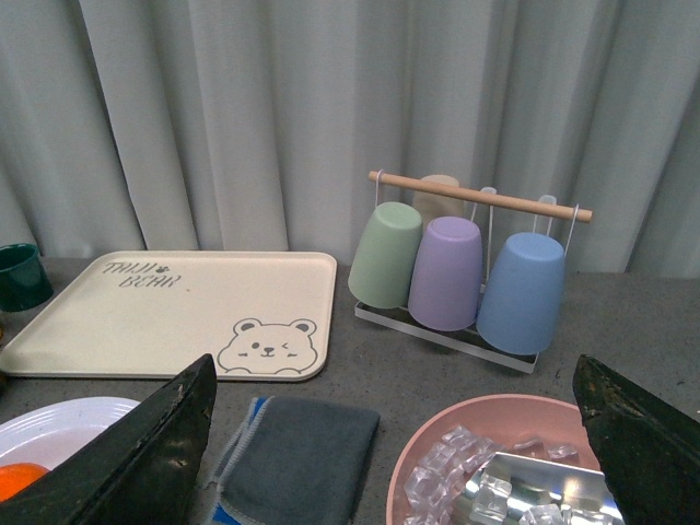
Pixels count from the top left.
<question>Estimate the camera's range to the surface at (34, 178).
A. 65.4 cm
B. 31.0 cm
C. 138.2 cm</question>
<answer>A</answer>
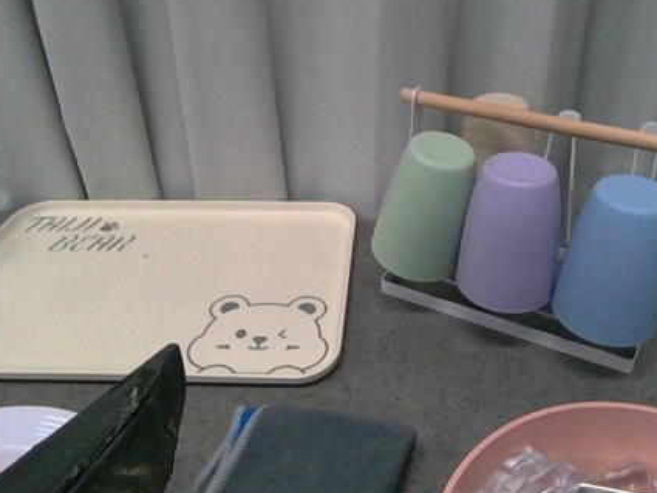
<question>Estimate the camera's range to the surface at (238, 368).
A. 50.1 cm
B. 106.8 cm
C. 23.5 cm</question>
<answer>A</answer>
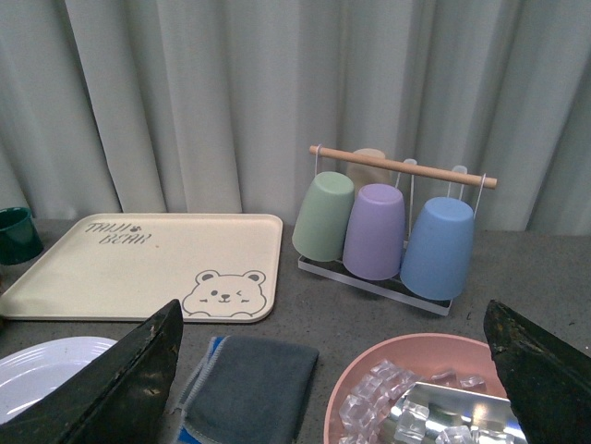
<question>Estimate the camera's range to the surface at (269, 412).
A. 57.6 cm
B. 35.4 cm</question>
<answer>B</answer>
